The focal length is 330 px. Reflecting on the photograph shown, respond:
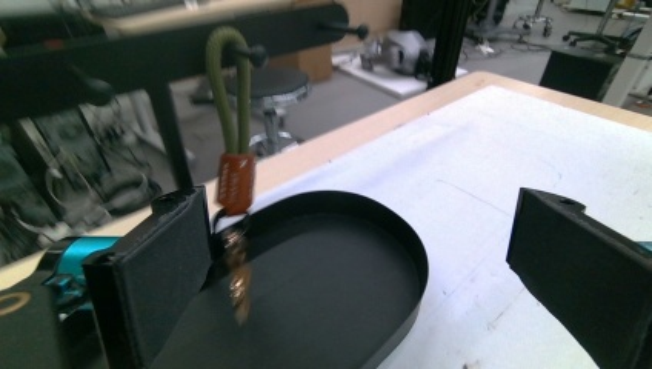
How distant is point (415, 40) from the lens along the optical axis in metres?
2.26

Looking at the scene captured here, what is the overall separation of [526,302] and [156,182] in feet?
5.07

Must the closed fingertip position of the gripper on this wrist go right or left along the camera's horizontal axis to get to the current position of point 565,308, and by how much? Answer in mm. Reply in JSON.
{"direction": "right", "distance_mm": 45}

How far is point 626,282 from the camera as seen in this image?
61 mm

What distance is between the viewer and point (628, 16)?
3332 mm

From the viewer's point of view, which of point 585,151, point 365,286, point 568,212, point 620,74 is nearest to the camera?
point 568,212

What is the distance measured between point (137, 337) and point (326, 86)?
2356 millimetres

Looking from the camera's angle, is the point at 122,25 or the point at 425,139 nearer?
the point at 425,139

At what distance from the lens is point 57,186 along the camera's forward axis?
4.508 feet

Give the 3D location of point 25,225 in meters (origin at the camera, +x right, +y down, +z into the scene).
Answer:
(-1.070, 0.145, 1.177)

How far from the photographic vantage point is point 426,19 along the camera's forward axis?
284.4 cm

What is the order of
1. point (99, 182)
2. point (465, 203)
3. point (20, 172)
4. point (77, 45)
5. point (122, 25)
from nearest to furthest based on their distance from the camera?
point (77, 45)
point (465, 203)
point (122, 25)
point (20, 172)
point (99, 182)

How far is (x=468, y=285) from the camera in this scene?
0.27m

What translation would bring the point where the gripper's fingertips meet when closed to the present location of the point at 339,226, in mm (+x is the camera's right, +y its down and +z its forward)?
(3, 33, 210)

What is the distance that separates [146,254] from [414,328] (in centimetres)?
22.6

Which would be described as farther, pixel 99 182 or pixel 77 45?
pixel 99 182

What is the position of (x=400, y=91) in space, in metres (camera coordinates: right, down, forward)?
(0.484, -0.607, 2.175)

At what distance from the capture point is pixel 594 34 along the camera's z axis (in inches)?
119.49

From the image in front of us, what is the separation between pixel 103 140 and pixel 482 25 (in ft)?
11.30

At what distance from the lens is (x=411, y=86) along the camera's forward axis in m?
2.23

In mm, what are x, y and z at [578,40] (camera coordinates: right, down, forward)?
(2328, -1326, 3051)

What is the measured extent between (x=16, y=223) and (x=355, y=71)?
2.08 meters

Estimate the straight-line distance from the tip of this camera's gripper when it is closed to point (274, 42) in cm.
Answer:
12.4

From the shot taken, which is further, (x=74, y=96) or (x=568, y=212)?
(x=74, y=96)

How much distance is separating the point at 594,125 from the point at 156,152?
172.4cm

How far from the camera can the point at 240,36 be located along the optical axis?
0.572 feet

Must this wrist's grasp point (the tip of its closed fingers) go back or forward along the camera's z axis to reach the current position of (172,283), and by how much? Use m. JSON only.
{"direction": "back", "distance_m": 0.040}
